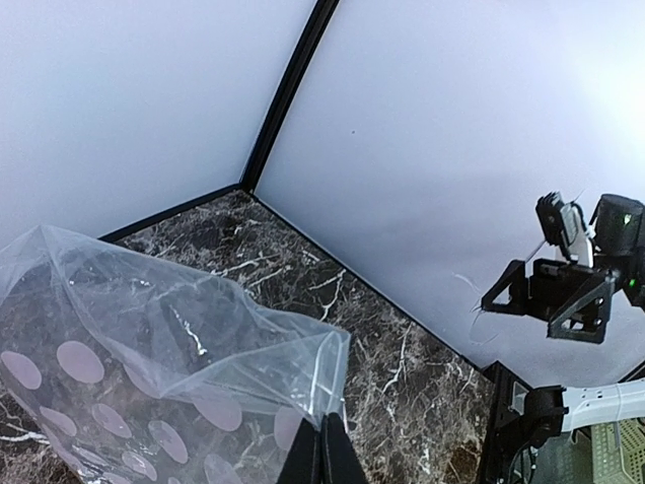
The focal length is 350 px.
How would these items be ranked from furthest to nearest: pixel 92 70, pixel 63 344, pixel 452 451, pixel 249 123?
pixel 249 123 > pixel 452 451 > pixel 92 70 > pixel 63 344

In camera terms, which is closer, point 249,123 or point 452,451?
point 452,451

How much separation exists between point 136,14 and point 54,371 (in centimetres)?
39.5

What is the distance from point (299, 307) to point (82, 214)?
0.382 meters

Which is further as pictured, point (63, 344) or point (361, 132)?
point (361, 132)

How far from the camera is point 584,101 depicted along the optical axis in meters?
0.446

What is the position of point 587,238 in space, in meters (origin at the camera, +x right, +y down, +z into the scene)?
(0.277, -0.003, 0.291)

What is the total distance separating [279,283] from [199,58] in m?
0.395

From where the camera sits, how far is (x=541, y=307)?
0.340 metres

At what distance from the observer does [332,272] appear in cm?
68.4

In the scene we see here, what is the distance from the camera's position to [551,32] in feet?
1.411

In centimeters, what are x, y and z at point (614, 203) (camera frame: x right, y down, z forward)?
(33.9, -4.5, 30.4)

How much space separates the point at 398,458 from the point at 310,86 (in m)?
0.696

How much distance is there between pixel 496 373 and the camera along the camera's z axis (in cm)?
66.0

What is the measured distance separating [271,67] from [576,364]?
914mm

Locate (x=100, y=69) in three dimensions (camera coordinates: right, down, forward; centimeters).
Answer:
(-26.8, -21.0, 32.7)

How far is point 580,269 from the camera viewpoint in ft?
0.941

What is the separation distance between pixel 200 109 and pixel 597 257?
621 millimetres

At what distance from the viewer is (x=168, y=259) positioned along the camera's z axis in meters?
0.523

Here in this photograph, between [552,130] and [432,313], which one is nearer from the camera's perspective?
[552,130]

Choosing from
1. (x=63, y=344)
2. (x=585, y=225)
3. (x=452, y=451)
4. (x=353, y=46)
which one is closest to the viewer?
(x=63, y=344)

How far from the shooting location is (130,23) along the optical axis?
31.9 cm

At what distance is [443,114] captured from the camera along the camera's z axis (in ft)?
1.905
